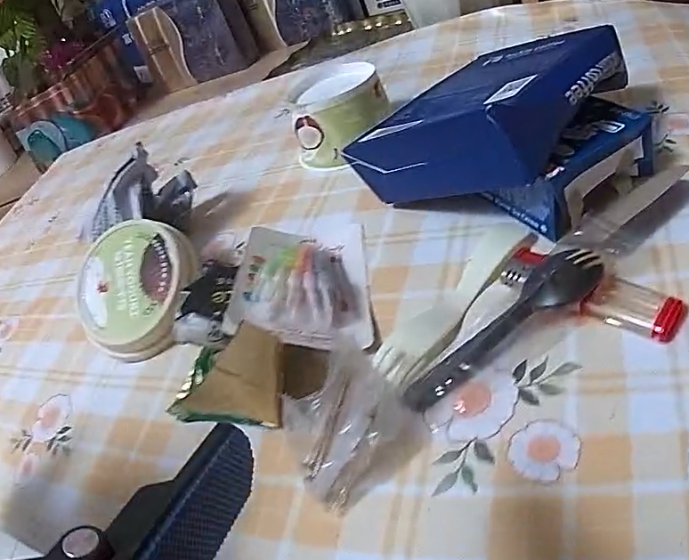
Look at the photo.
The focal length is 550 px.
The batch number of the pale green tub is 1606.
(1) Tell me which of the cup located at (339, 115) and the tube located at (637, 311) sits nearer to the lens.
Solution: The tube
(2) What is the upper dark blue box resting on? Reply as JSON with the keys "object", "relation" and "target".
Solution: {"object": "upper dark blue box", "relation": "on", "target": "another blue box"}
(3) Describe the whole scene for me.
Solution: A table with a checked, floral cloth holds a scatter of packaging and plastic cutlery, including blue boxes, a pale green tub and its round lid, and some small packets. Part of a dark gripper shows at the lower left. Plants and bags can be seen in the background.
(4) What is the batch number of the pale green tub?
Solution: The pale green tub's batch number is 1606.
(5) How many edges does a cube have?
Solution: Twelve edges
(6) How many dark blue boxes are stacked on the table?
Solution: Two boxes
